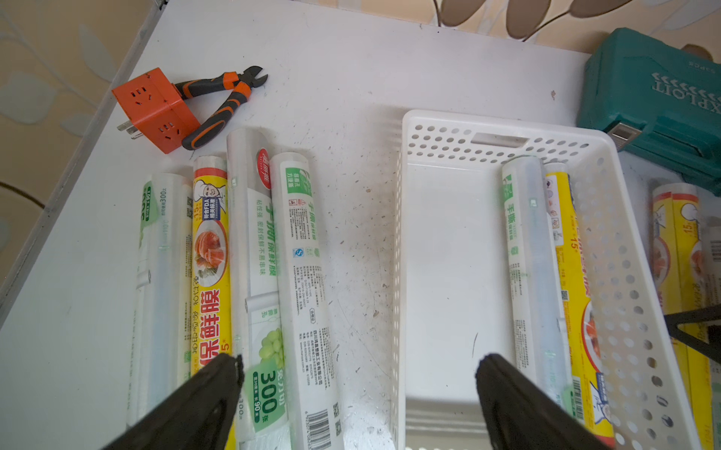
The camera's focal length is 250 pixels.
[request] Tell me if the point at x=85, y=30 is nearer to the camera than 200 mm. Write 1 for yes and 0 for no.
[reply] 0
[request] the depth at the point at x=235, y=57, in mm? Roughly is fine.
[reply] 398 mm
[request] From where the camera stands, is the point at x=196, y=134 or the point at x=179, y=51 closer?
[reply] The point at x=196, y=134
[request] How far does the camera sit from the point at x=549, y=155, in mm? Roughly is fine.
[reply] 323 mm
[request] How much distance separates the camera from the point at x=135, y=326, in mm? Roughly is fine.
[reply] 238 mm
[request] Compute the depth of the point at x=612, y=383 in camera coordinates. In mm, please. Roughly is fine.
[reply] 269 mm
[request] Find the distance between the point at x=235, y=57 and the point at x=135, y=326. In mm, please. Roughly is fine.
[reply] 374 mm
